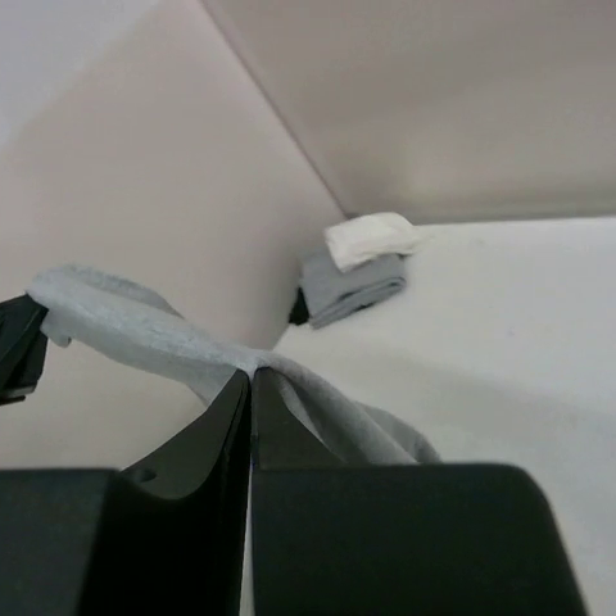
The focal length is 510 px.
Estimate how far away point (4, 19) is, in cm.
69.2
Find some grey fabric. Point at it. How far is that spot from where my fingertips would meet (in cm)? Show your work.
Where the fingertips would meet: at (253, 378), depth ~ 14.9 cm
Grey fabric: at (338, 294), depth ~ 86.9 cm
Ahead = object depth - fingertip depth = 86.9 - 14.9 = 72.0 cm
Right of the fingertips ~ 12.1 cm
Down from the fingertips ~ -5.0 cm
Straight-line distance = sqrt(ahead**2 + right**2 + down**2) = sqrt(72.0**2 + 12.1**2 + (-5.0)**2) = 73.2 cm
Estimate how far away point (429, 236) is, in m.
0.885
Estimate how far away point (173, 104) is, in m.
0.852
